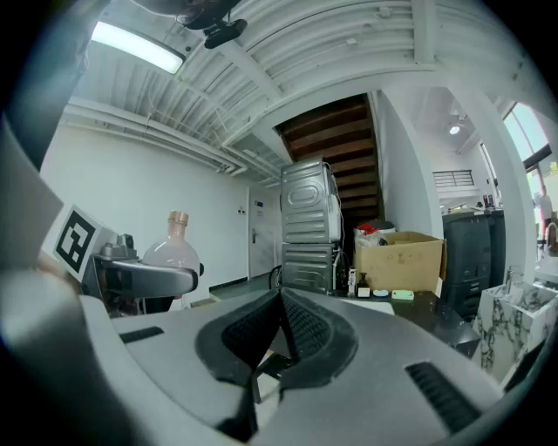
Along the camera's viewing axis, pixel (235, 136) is 152 centimetres out.
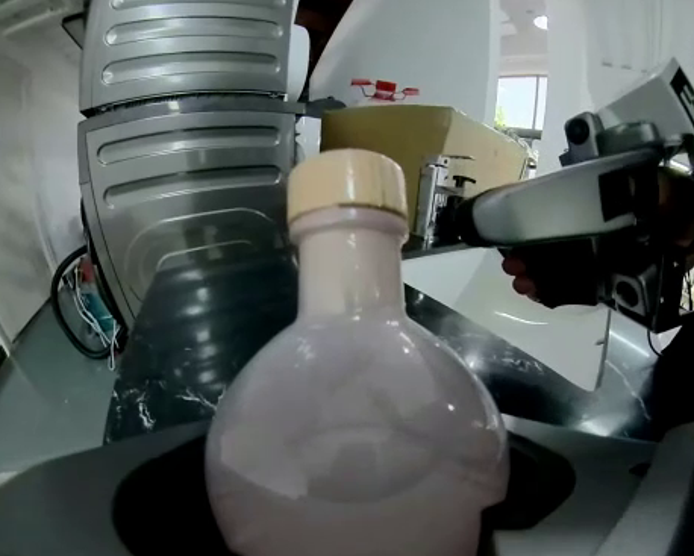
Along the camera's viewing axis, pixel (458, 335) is 17 centimetres out.
